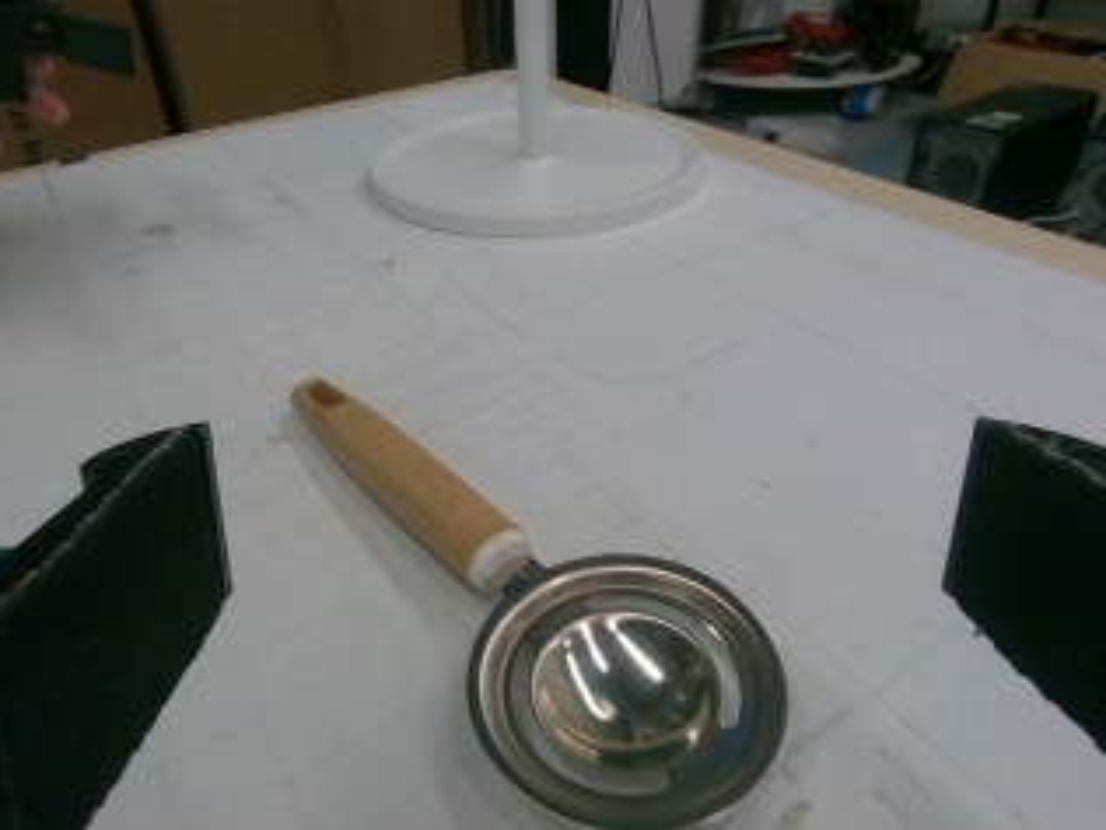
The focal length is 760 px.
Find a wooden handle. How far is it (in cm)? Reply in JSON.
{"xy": [449, 516], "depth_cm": 21.1}
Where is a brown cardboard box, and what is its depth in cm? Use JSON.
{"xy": [260, 57], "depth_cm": 177.9}
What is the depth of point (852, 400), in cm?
27.4
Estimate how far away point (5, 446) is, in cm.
28.1
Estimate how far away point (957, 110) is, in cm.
149.4
